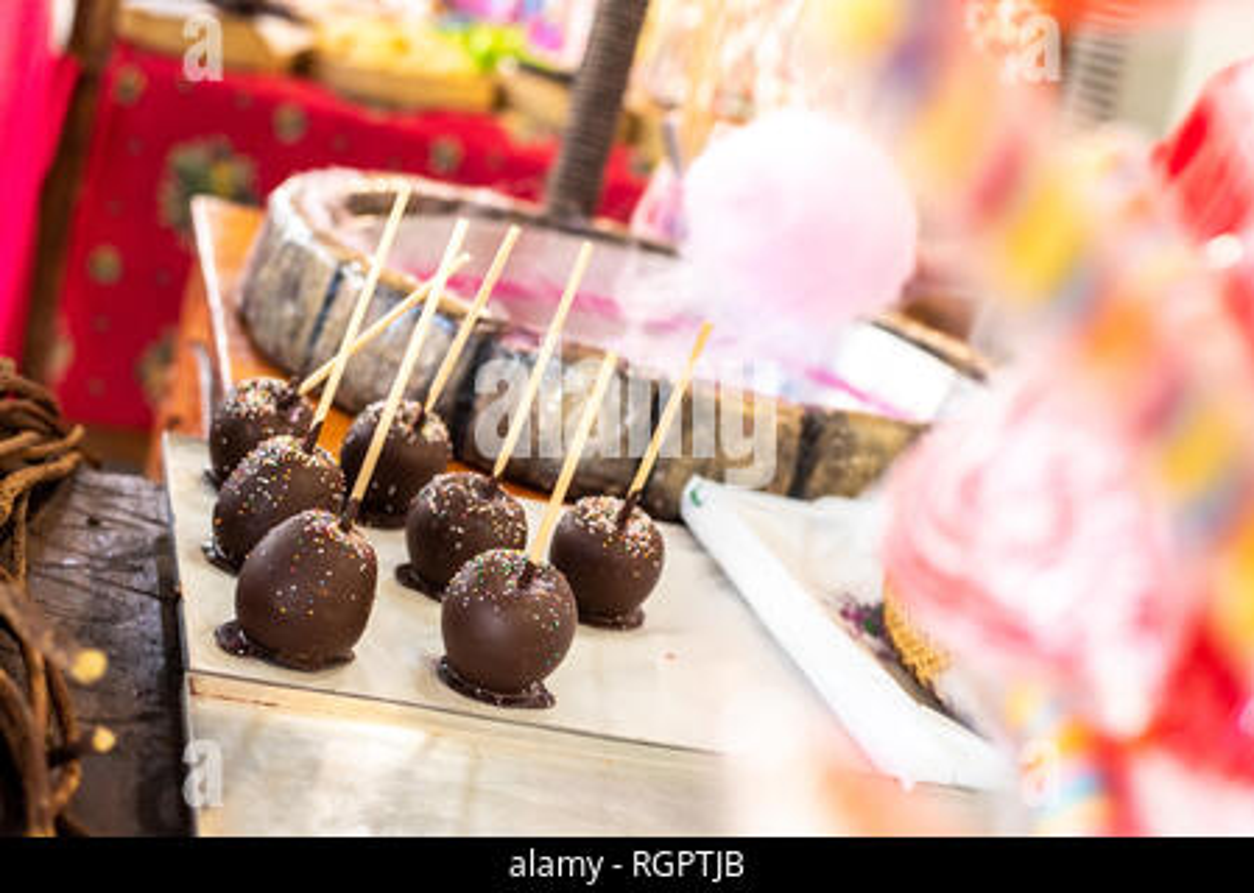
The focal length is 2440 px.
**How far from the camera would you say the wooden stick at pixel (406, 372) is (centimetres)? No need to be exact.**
Roughly 123 centimetres.

